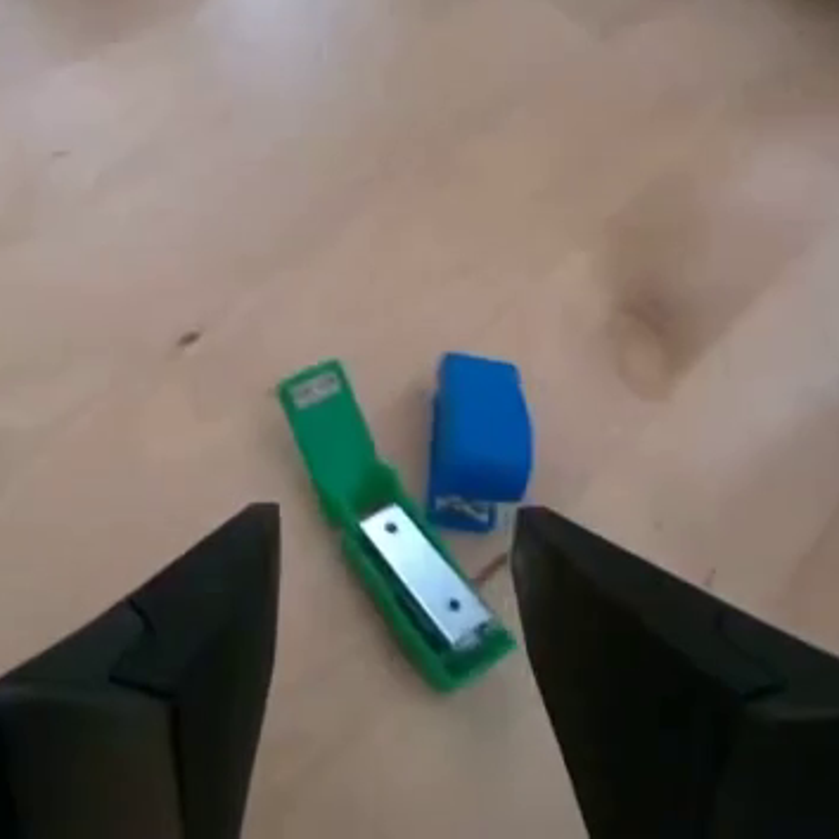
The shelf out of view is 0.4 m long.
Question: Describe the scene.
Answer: Two small objects lie close together on a pale wooden surface. One is green and open, with a shiny metal plate inside, and the other is blue and compact. Two dark gripper fingers reach in from the bottom corners.

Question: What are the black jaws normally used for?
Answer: They are used for gripping and picking up objects.

Question: in gripper frame, up/down to the green stapler seen at 389,562 in mm? Answer in JSON. Count down as positive.
Answer: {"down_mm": 27}

Question: Advance the TCP 20 millimeters along its approach direction: would it remain short of the green stapler seen at 389,562? Answer in JSON.
Answer: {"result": true}

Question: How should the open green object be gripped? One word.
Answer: Gently

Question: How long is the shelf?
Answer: The shelf is 0.4 m long.

